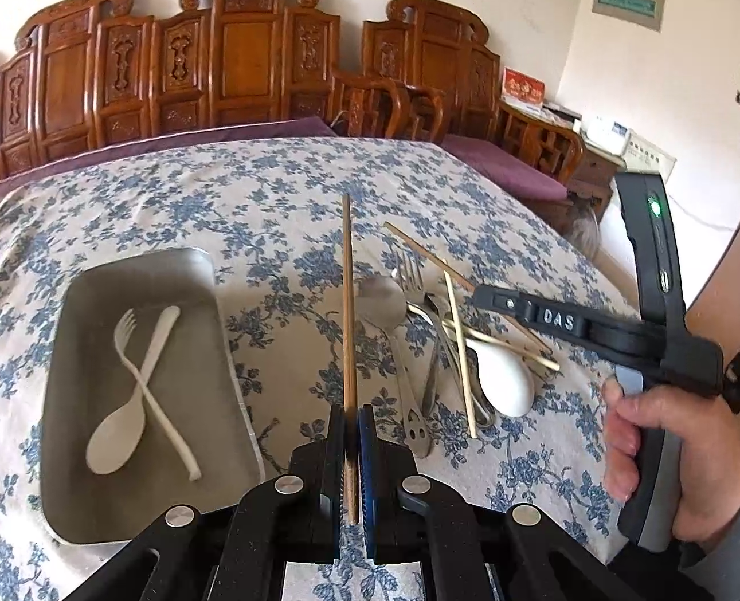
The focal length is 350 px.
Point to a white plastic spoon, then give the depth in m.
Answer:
(123, 425), 0.170 m

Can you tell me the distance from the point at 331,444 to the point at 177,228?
35.2 centimetres

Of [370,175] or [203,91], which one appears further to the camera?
[203,91]

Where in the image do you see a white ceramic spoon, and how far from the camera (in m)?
[504,383], 0.245 m

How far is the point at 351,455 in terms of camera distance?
10.4 cm

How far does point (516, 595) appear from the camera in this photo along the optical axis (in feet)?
0.151

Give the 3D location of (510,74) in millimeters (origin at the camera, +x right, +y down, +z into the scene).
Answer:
(712, -1147, 1404)

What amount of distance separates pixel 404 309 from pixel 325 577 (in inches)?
8.71

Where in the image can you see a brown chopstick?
(347, 305)

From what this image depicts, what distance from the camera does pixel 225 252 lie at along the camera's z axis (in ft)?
1.102

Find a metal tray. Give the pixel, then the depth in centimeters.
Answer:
[83,305], 20.6 centimeters

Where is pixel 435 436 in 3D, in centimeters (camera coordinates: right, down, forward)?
(4.6, 9.2, 22.5)

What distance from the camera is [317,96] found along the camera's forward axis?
1.180 meters

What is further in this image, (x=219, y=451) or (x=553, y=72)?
(x=553, y=72)

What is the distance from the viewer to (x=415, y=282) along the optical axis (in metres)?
0.351

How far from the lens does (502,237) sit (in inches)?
18.63

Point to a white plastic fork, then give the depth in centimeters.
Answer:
(168,428), 18.0 centimeters

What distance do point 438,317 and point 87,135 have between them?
1.360 metres

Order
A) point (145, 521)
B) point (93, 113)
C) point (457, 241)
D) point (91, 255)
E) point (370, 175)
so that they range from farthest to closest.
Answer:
point (93, 113), point (370, 175), point (457, 241), point (91, 255), point (145, 521)

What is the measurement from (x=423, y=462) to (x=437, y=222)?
336mm

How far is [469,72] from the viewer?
1335 mm

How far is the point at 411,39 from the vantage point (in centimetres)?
117.8

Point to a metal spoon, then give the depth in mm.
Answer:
[382, 305], 306 mm
